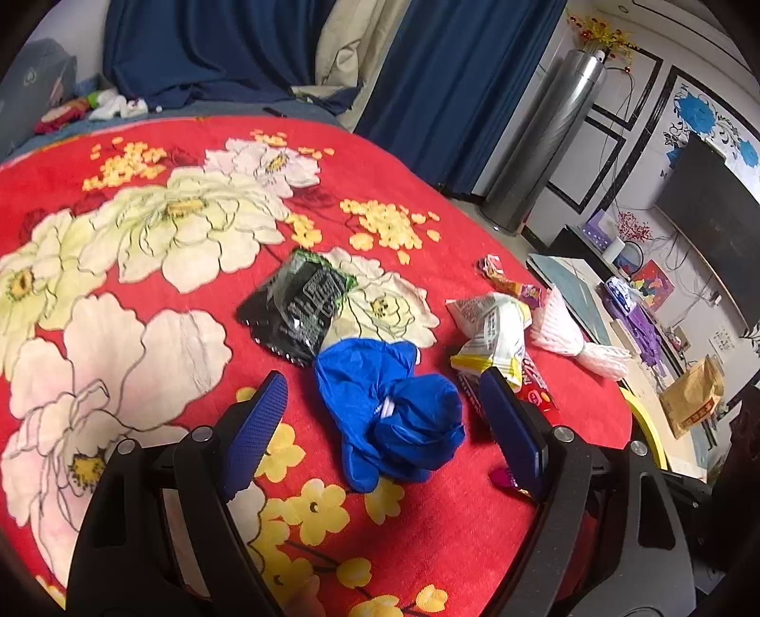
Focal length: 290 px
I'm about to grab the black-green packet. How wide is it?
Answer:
Around 4.2 cm, I'd say.
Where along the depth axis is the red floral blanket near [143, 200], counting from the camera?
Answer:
Around 17.2 cm.
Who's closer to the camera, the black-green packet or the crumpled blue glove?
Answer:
The crumpled blue glove is closer.
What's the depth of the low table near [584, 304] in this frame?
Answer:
Roughly 80.1 cm.
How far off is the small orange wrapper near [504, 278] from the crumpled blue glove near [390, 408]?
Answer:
I'd say 22.7 cm.
